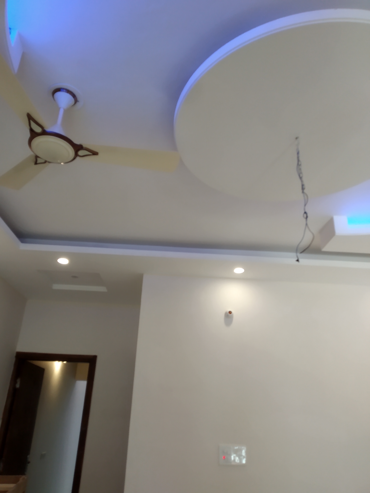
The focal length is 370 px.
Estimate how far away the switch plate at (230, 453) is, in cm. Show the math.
Edges: (219, 454), (246, 454)
Real size ≈ 22.9 cm
Apparent size = 246 − 219 = 27 px
Distance = focal length × real size / apparent size = 370 × 22.9 / 27 = 313.8 cm
